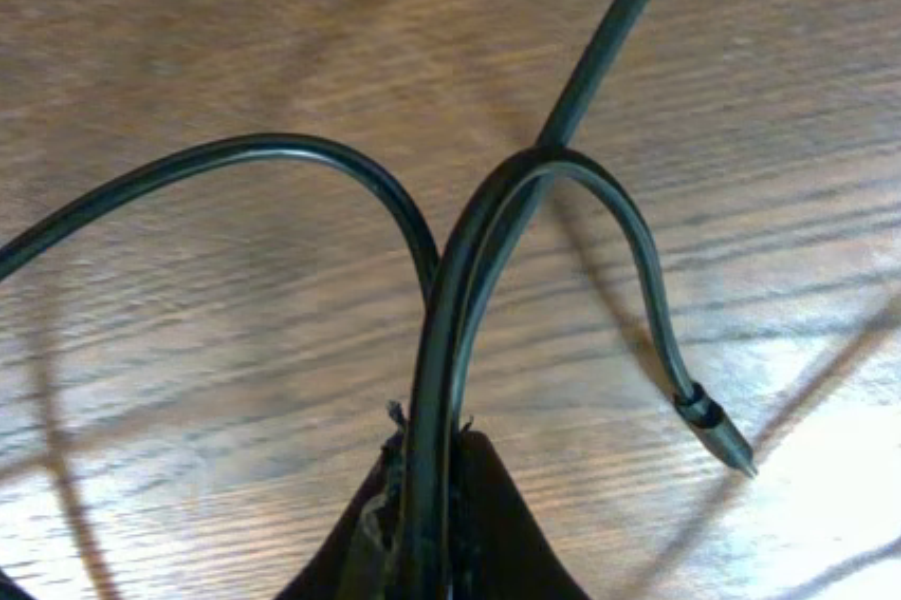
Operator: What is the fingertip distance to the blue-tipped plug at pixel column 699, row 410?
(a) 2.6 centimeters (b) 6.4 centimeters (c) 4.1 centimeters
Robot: b
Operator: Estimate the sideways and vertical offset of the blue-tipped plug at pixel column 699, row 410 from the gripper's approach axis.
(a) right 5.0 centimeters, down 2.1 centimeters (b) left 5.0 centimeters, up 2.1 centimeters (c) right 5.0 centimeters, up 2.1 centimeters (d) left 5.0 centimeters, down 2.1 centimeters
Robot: a
